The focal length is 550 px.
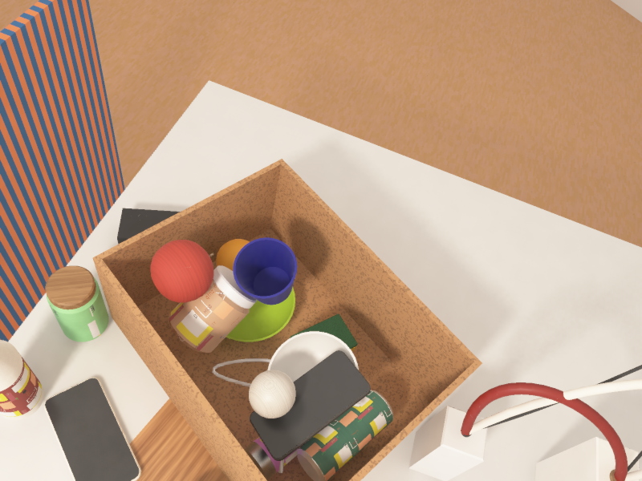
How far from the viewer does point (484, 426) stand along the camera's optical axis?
0.647 metres

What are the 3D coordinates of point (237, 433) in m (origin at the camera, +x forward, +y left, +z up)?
(0.755, 0.113, -0.264)

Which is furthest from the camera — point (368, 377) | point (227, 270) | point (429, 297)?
point (429, 297)

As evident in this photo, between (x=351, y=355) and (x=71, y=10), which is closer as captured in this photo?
(x=351, y=355)

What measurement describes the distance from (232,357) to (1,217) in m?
0.613

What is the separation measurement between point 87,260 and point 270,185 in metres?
0.311

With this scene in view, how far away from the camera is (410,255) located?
0.975m

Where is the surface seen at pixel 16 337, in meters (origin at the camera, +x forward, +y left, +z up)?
(0.779, 0.429, -0.137)

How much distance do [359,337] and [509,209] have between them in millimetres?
429

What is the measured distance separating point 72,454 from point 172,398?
0.137m

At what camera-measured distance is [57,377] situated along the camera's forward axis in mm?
758

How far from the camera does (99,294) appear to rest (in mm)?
742

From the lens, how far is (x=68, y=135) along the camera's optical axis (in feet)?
3.956

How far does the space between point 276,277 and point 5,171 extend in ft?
2.069

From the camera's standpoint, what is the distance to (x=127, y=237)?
857mm

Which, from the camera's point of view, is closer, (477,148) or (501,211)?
(501,211)

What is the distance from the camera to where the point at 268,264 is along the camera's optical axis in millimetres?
772

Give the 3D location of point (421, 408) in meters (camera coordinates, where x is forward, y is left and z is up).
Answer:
(0.820, -0.149, -0.249)

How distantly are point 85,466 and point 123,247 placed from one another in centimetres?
28.1

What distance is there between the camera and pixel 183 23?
250.0cm

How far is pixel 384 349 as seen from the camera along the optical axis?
85.0cm

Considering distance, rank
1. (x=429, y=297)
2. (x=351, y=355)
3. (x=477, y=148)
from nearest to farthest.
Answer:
1. (x=351, y=355)
2. (x=429, y=297)
3. (x=477, y=148)
